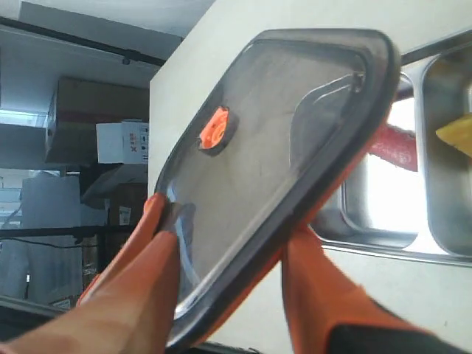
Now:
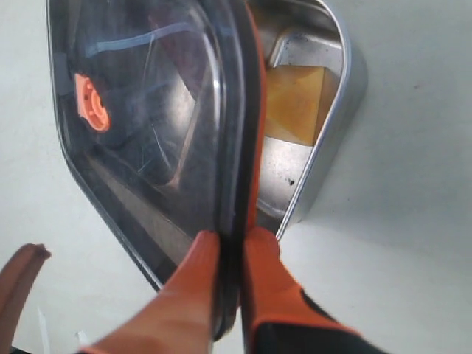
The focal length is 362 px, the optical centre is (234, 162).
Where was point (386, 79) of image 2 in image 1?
out of view
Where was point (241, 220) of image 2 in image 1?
moved
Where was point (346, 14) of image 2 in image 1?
out of view
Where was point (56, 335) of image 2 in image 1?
out of view
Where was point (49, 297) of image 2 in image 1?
[229, 338]
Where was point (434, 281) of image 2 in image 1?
out of view
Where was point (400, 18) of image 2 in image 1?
out of view
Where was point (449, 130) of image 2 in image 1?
out of view
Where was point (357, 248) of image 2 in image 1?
out of view
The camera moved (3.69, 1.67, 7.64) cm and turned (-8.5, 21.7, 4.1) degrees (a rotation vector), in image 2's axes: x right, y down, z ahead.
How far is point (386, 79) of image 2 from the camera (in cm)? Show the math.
Same point in image 1: out of view, so can't triangulate
Depth by eye ≈ 20.3 cm
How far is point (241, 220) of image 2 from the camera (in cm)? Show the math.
Same point in image 1: it moved, so can't triangulate
Depth by eye ≈ 11.0 cm
